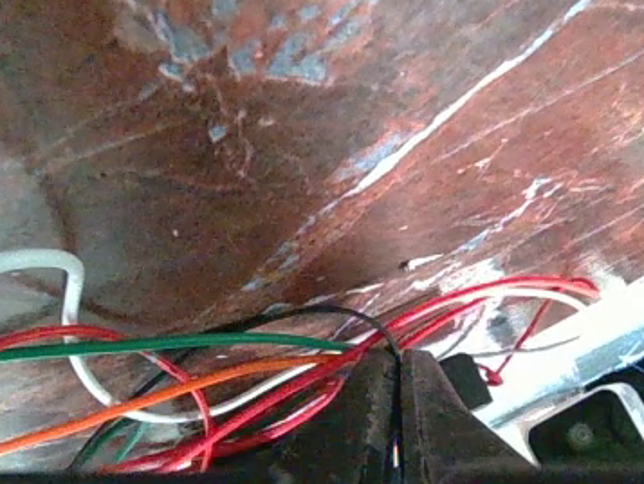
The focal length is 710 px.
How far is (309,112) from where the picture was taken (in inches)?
3.15

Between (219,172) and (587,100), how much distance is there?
2.26 inches

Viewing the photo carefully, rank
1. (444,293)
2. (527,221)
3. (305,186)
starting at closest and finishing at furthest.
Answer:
1. (305,186)
2. (527,221)
3. (444,293)

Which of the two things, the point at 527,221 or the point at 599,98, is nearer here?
the point at 599,98

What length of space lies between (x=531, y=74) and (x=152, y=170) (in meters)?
0.049

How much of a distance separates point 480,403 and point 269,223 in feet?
0.500

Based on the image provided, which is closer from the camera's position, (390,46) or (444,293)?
(390,46)

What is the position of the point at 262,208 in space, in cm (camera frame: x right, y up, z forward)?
(-0.8, 0.4, 9.7)

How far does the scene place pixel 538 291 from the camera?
0.716ft

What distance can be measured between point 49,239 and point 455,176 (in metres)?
0.060

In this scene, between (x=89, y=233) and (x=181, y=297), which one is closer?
(x=89, y=233)

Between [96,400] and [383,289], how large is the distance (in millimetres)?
62

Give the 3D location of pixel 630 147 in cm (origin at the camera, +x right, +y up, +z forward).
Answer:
(5.9, 1.8, 13.1)

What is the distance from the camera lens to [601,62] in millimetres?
95

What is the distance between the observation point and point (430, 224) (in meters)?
0.127

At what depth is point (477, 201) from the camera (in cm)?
12.6

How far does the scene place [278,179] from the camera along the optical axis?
0.091 meters

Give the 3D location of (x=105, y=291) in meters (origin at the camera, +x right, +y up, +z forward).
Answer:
(-0.030, -0.007, 0.101)

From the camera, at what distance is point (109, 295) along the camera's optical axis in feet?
0.339

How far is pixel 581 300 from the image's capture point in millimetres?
273

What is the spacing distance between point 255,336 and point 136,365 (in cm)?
2.3

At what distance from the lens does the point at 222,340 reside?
129 millimetres

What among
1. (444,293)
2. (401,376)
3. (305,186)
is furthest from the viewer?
(444,293)
